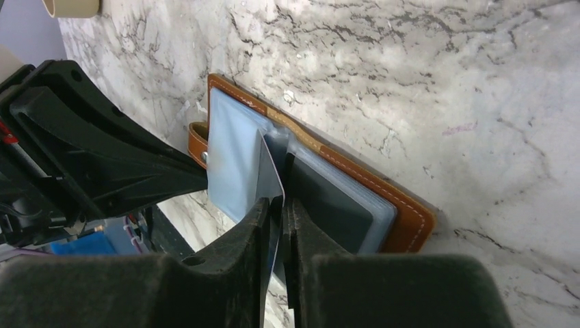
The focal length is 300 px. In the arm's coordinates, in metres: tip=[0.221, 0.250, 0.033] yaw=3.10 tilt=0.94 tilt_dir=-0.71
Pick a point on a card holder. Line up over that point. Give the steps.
Card holder: pixel (414, 225)
Where the gripper would land: (307, 190)
Error right in the image ≈ 0.062 m
Error up in the image ≈ 0.008 m, after correcting for the viewing angle (in raw pixels, the point is below the landing spot)
Image right, in the arm's axes = (cos(yaw), sin(yaw)) = (cos(3.10), sin(3.10)) = (-0.999, 0.042)
Image up, in the arm's axes = (-sin(yaw), cos(yaw)) = (-0.042, -0.999)
Move = error right * image right + error up * image up = 0.062 * (-0.999, 0.042) + 0.008 * (-0.042, -0.999) = (-0.062, -0.005) m
Goal = tip + move = (0.221, 0.250) + (-0.062, -0.005) = (0.159, 0.245) m
Length of the move = sqrt((-0.062)^2 + (-0.005)^2) = 0.062 m
Lined up to begin with (within 0.02 m)? 0.062 >= 0.02, so no
